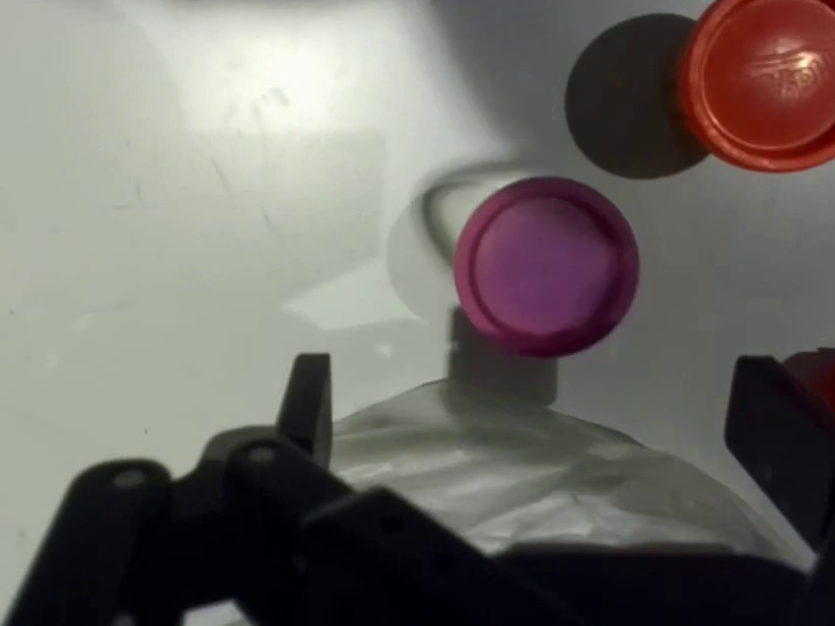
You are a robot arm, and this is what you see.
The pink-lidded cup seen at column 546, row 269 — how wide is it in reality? 5.0 cm
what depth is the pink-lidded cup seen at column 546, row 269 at 20.8 cm
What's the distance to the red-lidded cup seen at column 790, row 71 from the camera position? 19.3 cm
